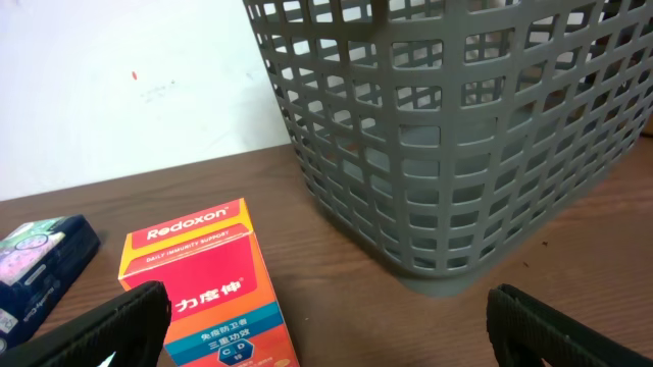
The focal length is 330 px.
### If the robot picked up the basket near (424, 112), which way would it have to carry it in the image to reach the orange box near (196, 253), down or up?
Down

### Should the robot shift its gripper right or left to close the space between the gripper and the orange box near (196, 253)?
Left

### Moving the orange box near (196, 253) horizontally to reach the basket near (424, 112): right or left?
Right

